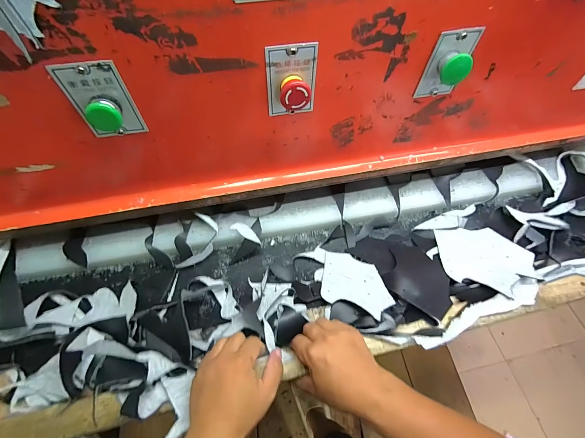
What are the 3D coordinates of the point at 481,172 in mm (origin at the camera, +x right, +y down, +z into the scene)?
(392, -96, 581)

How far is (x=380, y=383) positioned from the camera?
12.21 inches

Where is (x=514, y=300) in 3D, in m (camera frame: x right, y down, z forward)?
(0.333, 0.123, 0.421)

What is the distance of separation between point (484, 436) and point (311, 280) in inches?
11.01

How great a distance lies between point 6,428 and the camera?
33.6 centimetres

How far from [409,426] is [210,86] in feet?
1.40

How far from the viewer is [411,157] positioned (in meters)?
0.51

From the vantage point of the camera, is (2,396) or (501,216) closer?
(2,396)

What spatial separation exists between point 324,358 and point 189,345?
18.8 cm

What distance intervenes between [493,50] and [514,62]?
0.05 metres

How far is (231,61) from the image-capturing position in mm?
309

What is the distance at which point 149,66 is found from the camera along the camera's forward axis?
0.29 metres

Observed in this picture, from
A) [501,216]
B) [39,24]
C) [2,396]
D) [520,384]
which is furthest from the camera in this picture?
[520,384]

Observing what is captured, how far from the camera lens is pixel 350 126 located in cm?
42.9

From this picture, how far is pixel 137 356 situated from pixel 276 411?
96.1 cm

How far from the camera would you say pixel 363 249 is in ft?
1.70

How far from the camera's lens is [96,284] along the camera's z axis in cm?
48.2

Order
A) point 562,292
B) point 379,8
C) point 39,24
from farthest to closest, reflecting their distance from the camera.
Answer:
point 562,292 → point 379,8 → point 39,24

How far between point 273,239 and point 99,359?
0.30 m

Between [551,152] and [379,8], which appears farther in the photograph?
[551,152]

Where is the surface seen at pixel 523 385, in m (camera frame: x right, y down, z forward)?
(1.044, 0.756, 1.279)

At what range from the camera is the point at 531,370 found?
1.30 metres

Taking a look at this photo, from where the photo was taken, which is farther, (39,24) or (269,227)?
(269,227)
